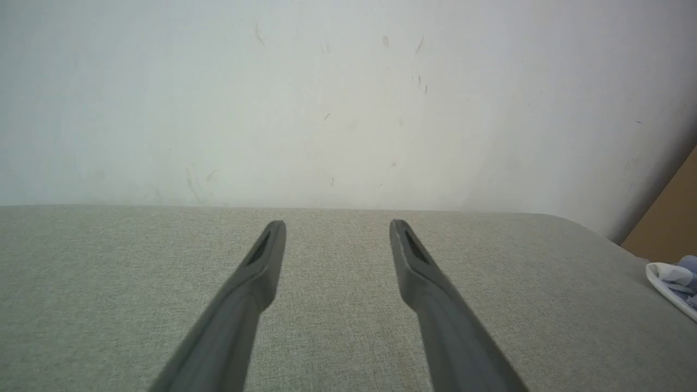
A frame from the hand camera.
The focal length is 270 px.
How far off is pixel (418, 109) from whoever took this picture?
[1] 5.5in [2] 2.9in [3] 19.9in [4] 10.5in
3
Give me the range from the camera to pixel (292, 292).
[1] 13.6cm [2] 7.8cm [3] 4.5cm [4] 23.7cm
4
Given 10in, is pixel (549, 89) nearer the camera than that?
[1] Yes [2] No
2
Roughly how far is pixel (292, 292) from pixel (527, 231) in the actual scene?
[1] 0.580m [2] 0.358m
2
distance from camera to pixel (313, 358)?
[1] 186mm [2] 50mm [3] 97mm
1
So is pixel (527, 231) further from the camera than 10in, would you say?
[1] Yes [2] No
1
